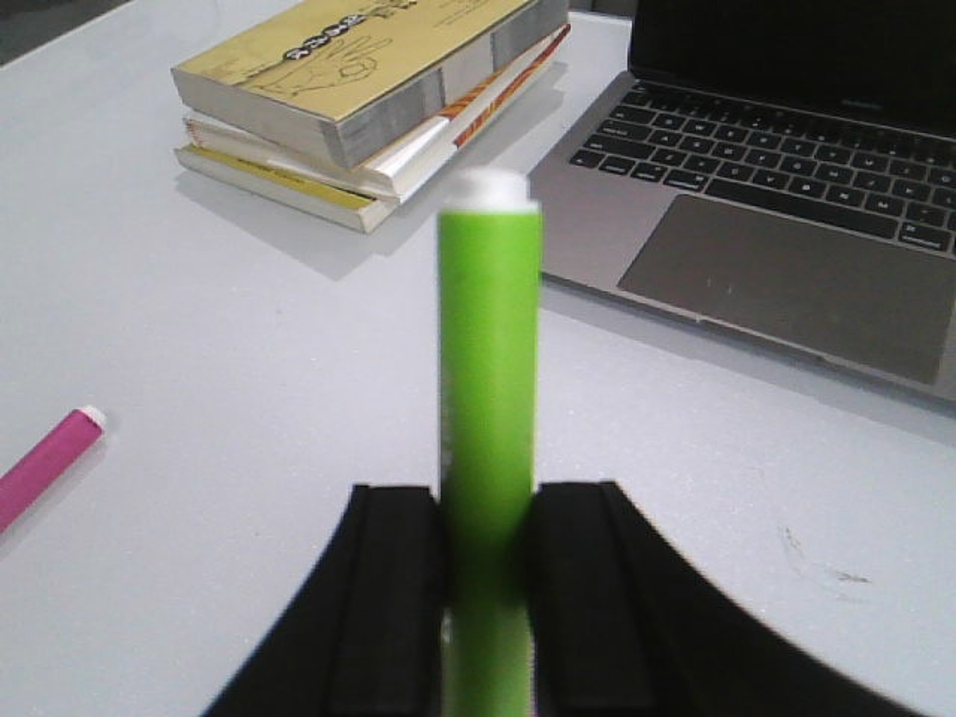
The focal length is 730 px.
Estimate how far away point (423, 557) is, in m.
0.094
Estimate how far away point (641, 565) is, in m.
0.091
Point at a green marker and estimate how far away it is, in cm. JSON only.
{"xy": [489, 223], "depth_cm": 9.3}
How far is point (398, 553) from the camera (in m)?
0.095
